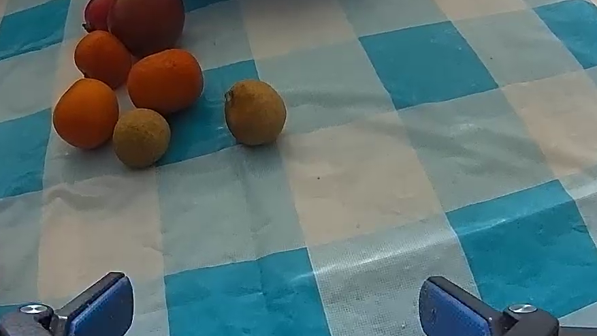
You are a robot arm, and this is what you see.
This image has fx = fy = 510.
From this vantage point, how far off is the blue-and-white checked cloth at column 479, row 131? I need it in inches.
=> Around 8in.
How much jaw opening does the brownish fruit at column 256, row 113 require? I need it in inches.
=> Close to 1in.
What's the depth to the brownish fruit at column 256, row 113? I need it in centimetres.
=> Somewhere near 20cm.
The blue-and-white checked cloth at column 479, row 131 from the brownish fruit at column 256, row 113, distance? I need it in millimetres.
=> 94mm
